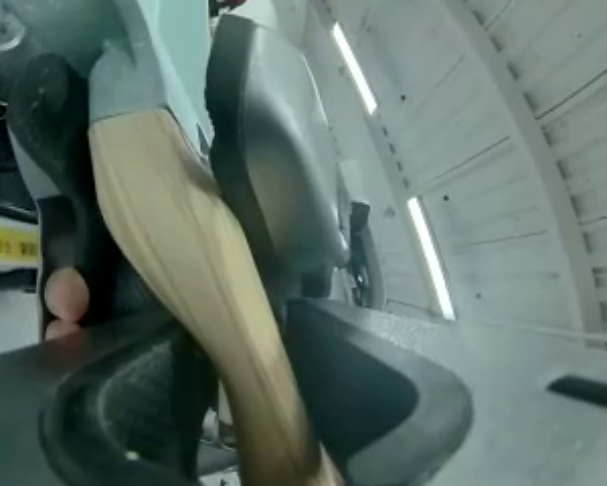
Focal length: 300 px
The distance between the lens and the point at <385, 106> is 137.1in.
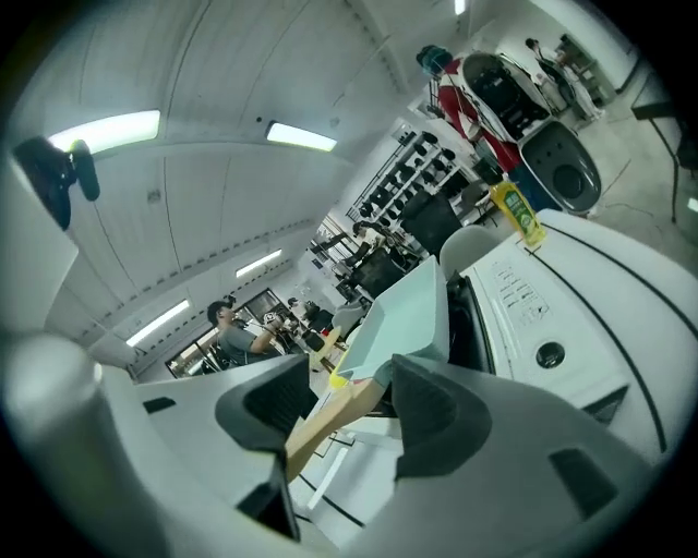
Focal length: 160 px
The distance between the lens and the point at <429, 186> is 91.3in.
